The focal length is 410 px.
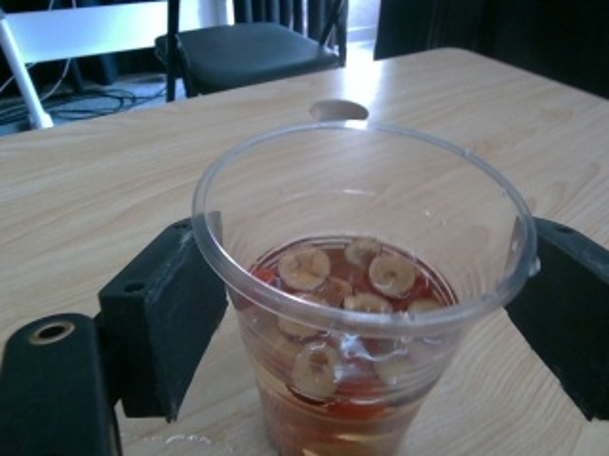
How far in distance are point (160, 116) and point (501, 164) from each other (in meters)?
0.257

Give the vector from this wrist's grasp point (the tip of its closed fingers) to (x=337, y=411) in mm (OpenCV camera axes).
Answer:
(-9, 30, -29)

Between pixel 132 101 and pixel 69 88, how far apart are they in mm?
252

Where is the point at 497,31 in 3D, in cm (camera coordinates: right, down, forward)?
(61.1, -62.2, 126.5)

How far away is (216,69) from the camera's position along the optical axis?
87.9 cm

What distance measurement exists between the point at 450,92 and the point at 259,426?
1.142 ft

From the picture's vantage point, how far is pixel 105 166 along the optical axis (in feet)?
0.885

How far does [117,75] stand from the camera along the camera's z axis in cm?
185.9

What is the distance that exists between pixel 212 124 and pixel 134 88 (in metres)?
1.747

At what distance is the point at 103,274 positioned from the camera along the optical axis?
0.197 metres

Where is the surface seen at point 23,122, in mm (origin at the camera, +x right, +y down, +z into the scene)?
(-1036, -391, 1579)

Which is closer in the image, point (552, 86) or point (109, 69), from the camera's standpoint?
point (552, 86)

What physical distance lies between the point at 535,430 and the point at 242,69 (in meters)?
0.875

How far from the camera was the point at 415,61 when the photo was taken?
0.450m

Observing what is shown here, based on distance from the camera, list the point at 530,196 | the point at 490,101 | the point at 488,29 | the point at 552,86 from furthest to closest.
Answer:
the point at 488,29
the point at 552,86
the point at 490,101
the point at 530,196

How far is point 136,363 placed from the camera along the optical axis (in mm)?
71

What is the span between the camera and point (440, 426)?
0.466ft

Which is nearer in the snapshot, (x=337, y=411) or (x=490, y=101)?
(x=337, y=411)

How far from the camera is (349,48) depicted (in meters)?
2.398

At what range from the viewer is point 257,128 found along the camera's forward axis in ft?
1.037

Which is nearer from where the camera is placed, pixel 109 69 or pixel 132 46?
pixel 132 46

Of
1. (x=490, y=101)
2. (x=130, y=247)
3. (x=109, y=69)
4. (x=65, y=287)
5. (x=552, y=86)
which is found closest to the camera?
(x=65, y=287)

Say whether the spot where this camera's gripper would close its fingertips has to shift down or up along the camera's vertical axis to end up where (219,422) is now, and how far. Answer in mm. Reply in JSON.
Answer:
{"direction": "down", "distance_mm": 60}

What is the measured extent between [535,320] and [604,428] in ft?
0.305

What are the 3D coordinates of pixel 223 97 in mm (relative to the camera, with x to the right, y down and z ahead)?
(-69, -111, 358)

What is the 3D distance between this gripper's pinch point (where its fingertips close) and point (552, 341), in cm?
4.9

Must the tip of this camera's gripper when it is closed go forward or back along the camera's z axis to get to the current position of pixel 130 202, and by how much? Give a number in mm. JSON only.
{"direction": "forward", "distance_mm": 128}
